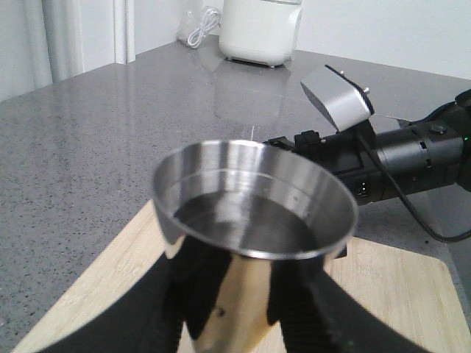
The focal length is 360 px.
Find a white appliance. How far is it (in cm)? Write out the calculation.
Pixel: (259, 29)
Opposite edges: (220, 33), (296, 33)
Size in the image = 296 - 220 = 76 px
True size ≈ 20.2 cm
Depth = focal length × true size / size in the image = 360 × 20.2 / 76 = 95.7 cm
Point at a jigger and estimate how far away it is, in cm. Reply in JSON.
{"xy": [254, 217], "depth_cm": 10.5}
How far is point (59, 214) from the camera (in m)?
0.346
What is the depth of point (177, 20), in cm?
110.2
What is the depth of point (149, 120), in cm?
56.8
